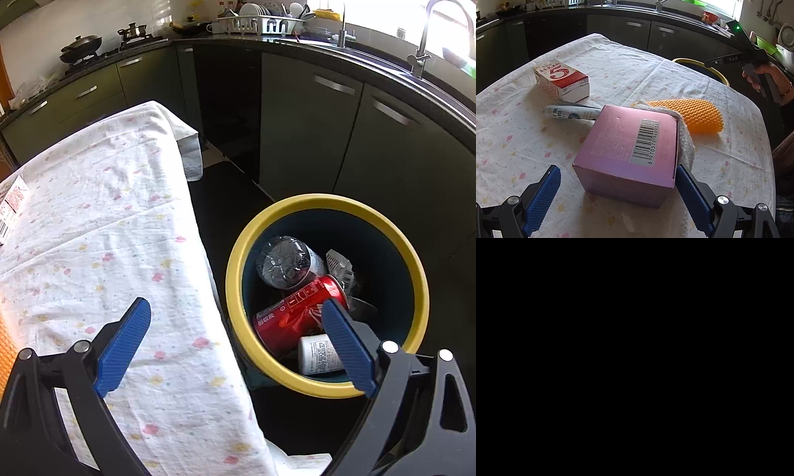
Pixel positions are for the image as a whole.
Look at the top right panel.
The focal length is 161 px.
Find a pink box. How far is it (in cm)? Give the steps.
Pixel: (630, 154)
Edges: (583, 143), (676, 164)
Apparent size = sqrt((676 - 583)^2 + (164 - 143)^2) = 95 px
Real size ≈ 7.6 cm
Depth = focal length * real size / apparent size = 161 * 7.6 / 95 = 12.9 cm
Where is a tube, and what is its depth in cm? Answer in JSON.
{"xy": [571, 112], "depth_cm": 19.8}
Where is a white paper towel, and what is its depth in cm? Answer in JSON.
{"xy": [686, 148], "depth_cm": 13.1}
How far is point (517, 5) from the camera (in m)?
1.045
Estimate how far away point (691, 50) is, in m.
0.775
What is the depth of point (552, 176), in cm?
10.0
